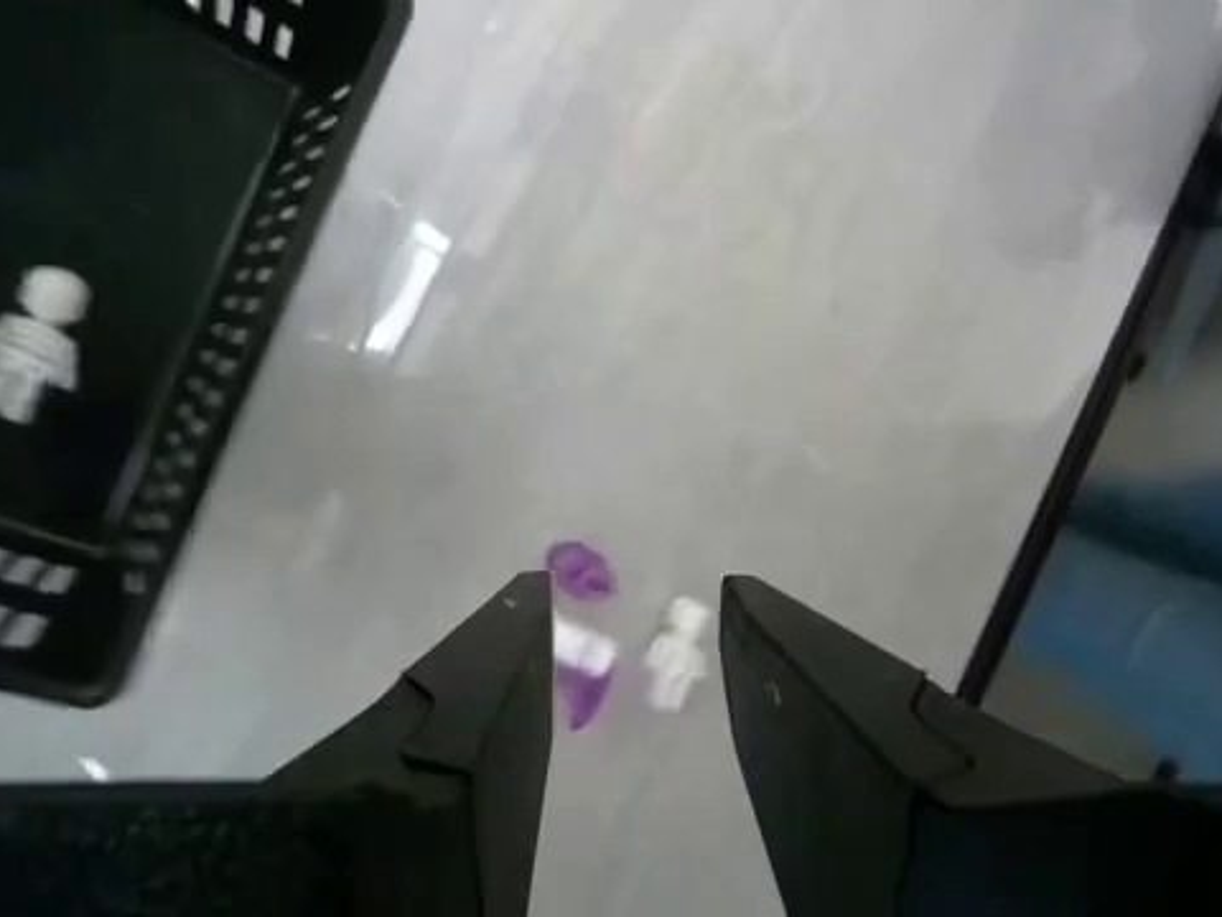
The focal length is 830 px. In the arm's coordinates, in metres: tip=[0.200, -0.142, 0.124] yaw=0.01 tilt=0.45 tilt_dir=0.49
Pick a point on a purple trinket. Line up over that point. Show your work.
Purple trinket: at (579, 571)
Spot straight below the gripper: (414, 473)
Error right in the picture ≈ 0.049 m
Error up in the picture ≈ -0.033 m
Picture right, in the arm's axes = (cos(yaw), sin(yaw)) = (cos(0.01), sin(0.01)) = (1.000, 0.010)
Picture up, in the arm's axes = (-sin(yaw), cos(yaw)) = (-0.010, 1.000)
Move = error right * picture right + error up * picture up = 0.049 * (1.000, 0.010) + (-0.033) * (-0.010, 1.000) = (0.049, -0.033) m
Target = tip + move = (0.200, -0.142) + (0.049, -0.033) = (0.249, -0.175) m
Distance to move = sqrt(0.049^2 + (-0.033)^2) = 0.059 m
Lined up to begin with (within 0.02 m)? 0.059 >= 0.02, so no
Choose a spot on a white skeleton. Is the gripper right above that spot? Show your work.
White skeleton: at (26, 342)
Spot straight below the gripper: (414, 473)
Error right in the picture ≈ -0.089 m
Error up in the picture ≈ 0.037 m
Picture right, in the arm's axes = (cos(yaw), sin(yaw)) = (cos(0.01), sin(0.01)) = (1.000, 0.010)
Picture up, in the arm's axes = (-sin(yaw), cos(yaw)) = (-0.010, 1.000)
Move = error right * picture right + error up * picture up = -0.089 * (1.000, 0.010) + 0.037 * (-0.010, 1.000) = (-0.089, 0.036) m
Target = tip + move = (0.200, -0.142) + (-0.089, 0.036) = (0.111, -0.106) m
Distance to move = sqrt((-0.089)^2 + 0.036^2) = 0.096 m
Lined up (within 0.02 m)? 0.096 >= 0.02, so no
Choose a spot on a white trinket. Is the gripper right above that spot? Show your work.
White trinket: at (678, 655)
Spot straight below the gripper: (414, 473)
Error right in the picture ≈ 0.082 m
Error up in the picture ≈ -0.064 m
Picture right, in the arm's axes = (cos(yaw), sin(yaw)) = (cos(0.01), sin(0.01)) = (1.000, 0.010)
Picture up, in the arm's axes = (-sin(yaw), cos(yaw)) = (-0.010, 1.000)
Move = error right * picture right + error up * picture up = 0.082 * (1.000, 0.010) + (-0.064) * (-0.010, 1.000) = (0.083, -0.063) m
Target = tip + move = (0.200, -0.142) + (0.083, -0.063) = (0.283, -0.205) m
Distance to move = sqrt(0.083^2 + (-0.063)^2) = 0.104 m
Lined up (within 0.02 m)? 0.104 >= 0.02, so no
